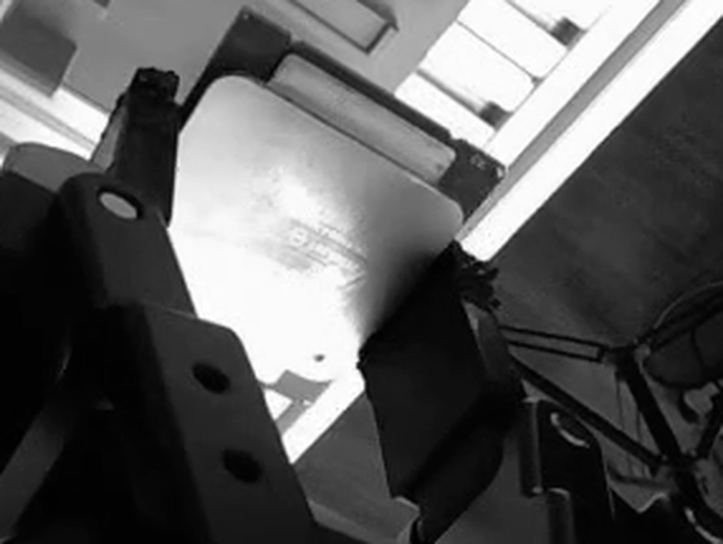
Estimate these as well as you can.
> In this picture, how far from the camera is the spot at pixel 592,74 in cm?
~39.6 centimeters
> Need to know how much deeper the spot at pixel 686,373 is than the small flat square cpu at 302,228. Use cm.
~134.6 centimeters
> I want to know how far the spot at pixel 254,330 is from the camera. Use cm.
~15.3 centimeters
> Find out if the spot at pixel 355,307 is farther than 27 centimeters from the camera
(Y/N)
N
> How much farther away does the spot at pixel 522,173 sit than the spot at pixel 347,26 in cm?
~5.6 centimeters
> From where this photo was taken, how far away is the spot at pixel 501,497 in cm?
~11.3 centimeters
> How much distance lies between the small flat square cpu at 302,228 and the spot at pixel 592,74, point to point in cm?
~27.7 centimeters
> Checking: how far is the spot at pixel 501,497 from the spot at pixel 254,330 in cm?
~5.4 centimeters
